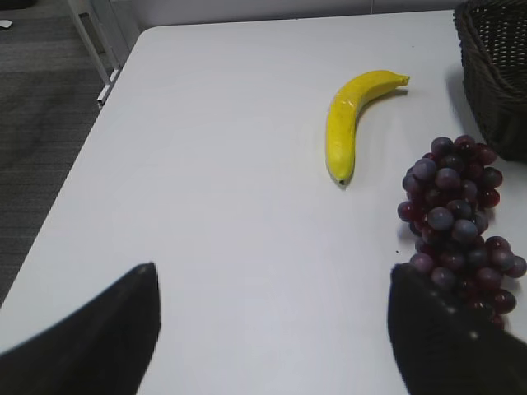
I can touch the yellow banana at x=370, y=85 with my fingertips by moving 11.8 cm to the right, 1.6 cm up and 38.3 cm forward.
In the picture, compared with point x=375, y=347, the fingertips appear higher.
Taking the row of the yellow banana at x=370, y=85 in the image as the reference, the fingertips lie below it.
